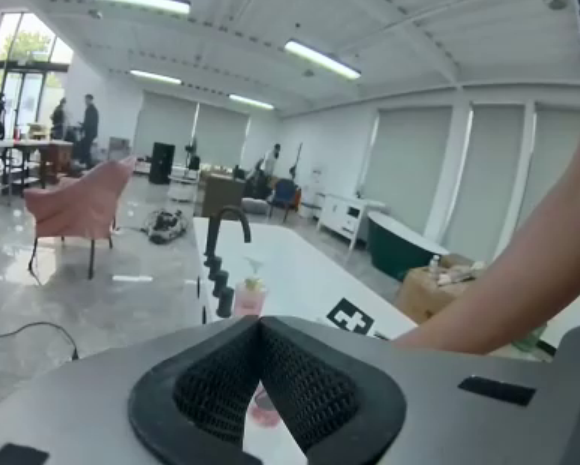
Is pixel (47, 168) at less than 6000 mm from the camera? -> Yes.
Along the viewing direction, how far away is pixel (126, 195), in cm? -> 331.2 cm.
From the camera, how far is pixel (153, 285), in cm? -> 152.6 cm.
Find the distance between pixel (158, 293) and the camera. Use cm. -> 146.8 cm.
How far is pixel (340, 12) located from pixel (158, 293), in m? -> 3.407 m.
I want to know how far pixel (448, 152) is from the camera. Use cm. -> 293.0 cm.
